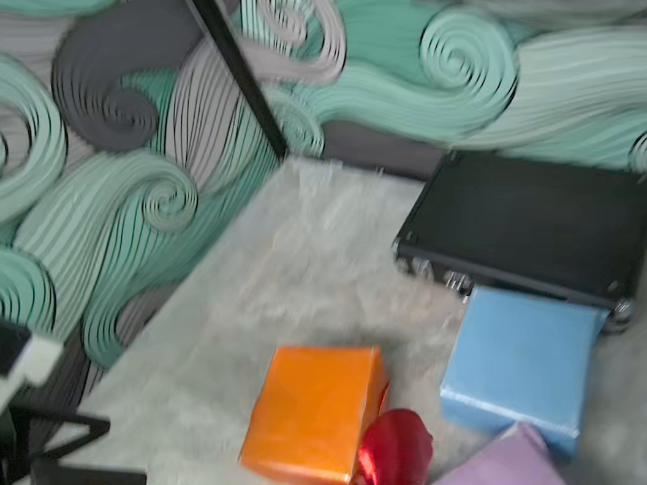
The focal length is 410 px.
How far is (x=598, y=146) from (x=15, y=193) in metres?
0.795

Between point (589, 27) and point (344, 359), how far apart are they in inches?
17.34

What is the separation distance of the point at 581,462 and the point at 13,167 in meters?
0.781

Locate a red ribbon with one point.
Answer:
(396, 444)

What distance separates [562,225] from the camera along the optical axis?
19.09 inches

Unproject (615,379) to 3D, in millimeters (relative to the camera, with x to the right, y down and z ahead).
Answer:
(324, 142, 416)

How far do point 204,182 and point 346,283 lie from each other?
1.245 feet

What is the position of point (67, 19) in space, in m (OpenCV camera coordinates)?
(-0.345, -0.282, 0.630)

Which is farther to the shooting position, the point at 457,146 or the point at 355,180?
the point at 355,180

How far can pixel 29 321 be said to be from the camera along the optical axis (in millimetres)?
672

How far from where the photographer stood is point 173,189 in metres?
0.800

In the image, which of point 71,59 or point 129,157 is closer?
point 71,59

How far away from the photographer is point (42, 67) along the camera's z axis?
620 millimetres

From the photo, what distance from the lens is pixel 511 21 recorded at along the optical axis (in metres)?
0.497

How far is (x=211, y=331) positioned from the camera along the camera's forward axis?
0.661 meters

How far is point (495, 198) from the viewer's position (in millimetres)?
546

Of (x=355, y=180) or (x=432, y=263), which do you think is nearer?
(x=432, y=263)

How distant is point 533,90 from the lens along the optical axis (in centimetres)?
52.9
